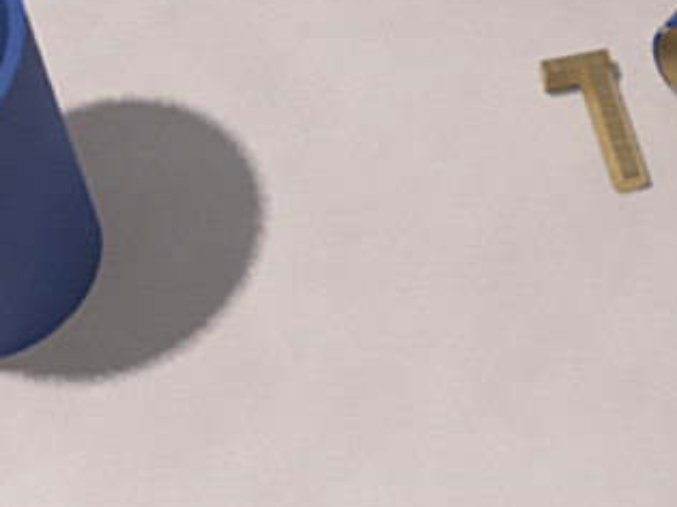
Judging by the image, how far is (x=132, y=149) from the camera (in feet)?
0.99

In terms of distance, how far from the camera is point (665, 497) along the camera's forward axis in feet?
0.78

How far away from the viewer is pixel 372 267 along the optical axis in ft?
0.90

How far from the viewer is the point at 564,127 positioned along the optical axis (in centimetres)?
28.6

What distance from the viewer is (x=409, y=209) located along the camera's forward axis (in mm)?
280

